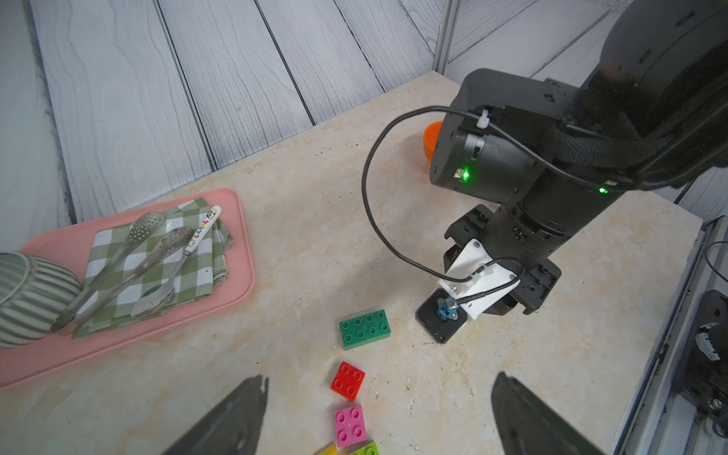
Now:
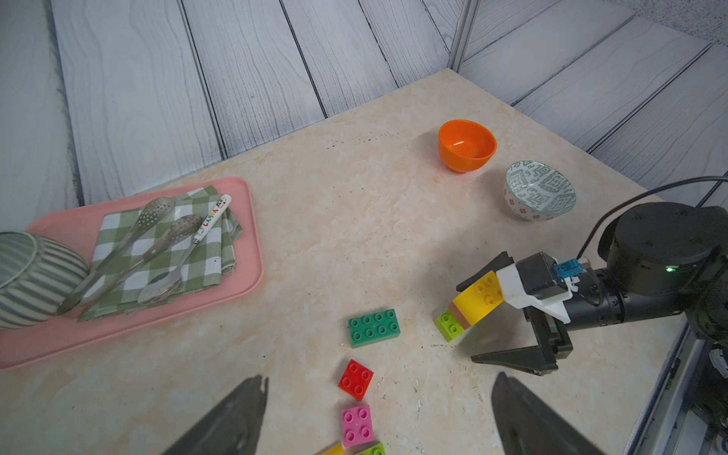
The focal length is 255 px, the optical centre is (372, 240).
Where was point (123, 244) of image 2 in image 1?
[115, 260]
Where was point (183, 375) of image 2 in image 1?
[178, 386]
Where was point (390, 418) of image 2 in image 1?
[383, 417]
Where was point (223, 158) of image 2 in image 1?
[213, 170]
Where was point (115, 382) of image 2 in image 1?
[111, 395]
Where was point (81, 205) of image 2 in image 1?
[73, 223]
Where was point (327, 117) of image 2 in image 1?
[314, 125]
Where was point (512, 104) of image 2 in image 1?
hidden
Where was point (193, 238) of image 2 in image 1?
[185, 250]
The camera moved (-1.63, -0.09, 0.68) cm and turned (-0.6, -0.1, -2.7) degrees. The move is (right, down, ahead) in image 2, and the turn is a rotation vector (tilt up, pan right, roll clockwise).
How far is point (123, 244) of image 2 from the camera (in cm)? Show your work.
Same point in image 1: (115, 260)
Lens distortion: small
Without the rotation = (115, 260) rotated by (0.6, 0.1, 2.7) degrees = (115, 245)
Disparity in x = 115 - 123 = -8 px, too small to triangulate
Depth by eye ≈ 34.4 cm
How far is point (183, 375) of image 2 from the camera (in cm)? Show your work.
Same point in image 1: (178, 386)
Lens distortion: small, but non-square pixels can throw off triangulation
Depth by eye ≈ 29.4 cm
